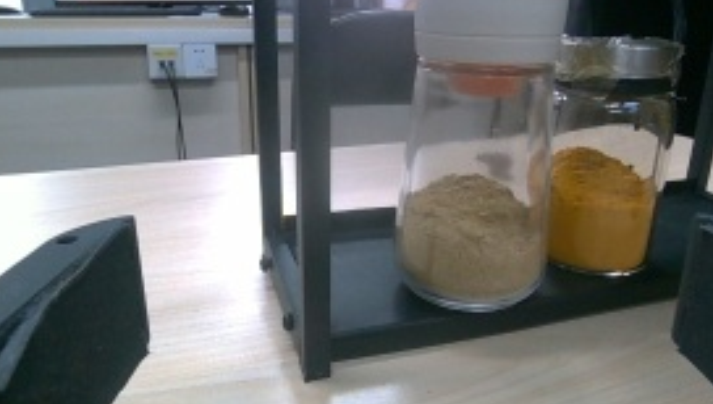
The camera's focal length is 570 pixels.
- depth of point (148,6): 1.77 meters
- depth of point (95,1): 1.72 meters
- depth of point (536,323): 0.28 meters
